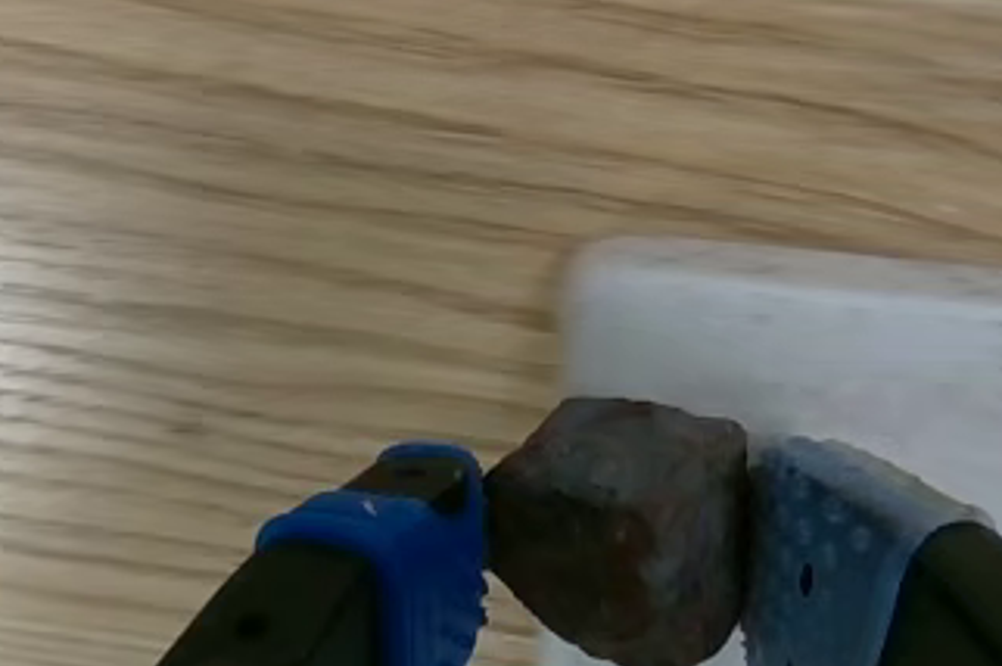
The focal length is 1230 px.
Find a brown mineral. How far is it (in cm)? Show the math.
Pixel: (614, 511)
Endpoints: (616, 399), (616, 661)
Size in pixels = 661 - 399 = 262 px
Actual size ≈ 2.8 cm
Distance = focal length * actual size / size in pixels = 1230 * 2.8 / 262 = 13.1 cm
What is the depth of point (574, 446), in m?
0.127
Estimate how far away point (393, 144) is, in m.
0.119
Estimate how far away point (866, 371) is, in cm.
11.2
